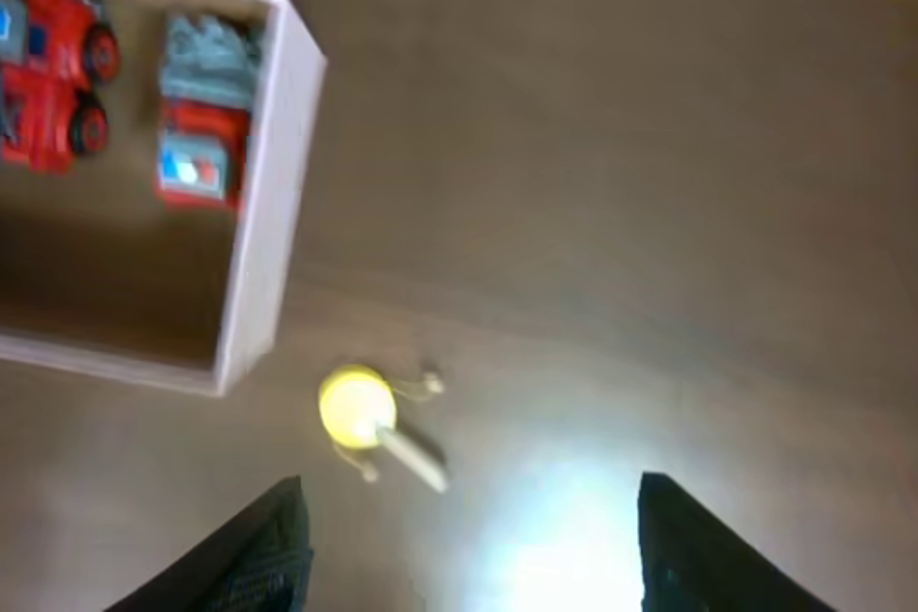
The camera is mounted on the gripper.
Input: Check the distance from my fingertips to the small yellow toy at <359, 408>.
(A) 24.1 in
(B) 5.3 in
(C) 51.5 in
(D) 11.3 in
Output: (D)
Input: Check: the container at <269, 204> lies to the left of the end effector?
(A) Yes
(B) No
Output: (A)
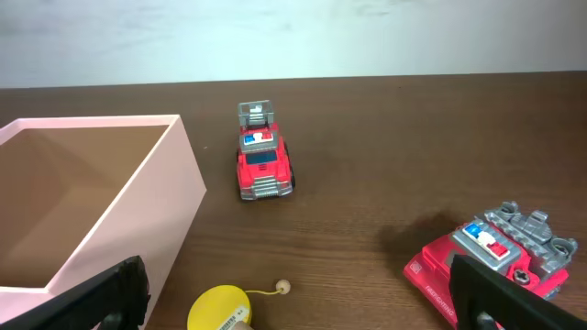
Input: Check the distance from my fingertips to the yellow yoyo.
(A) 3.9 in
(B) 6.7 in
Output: (B)
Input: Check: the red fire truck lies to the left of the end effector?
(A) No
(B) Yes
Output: (B)
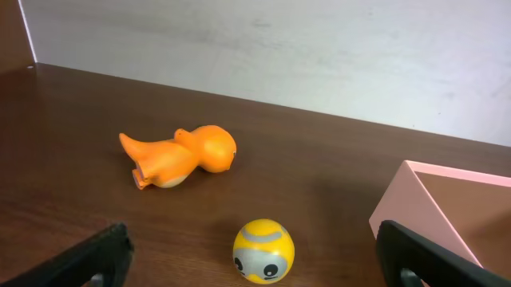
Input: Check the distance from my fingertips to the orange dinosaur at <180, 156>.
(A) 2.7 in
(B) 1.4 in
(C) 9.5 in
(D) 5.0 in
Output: (C)
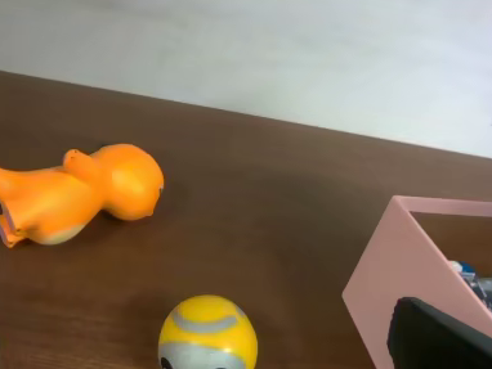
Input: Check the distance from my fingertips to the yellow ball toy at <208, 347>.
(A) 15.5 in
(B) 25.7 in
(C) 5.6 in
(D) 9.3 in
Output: (C)
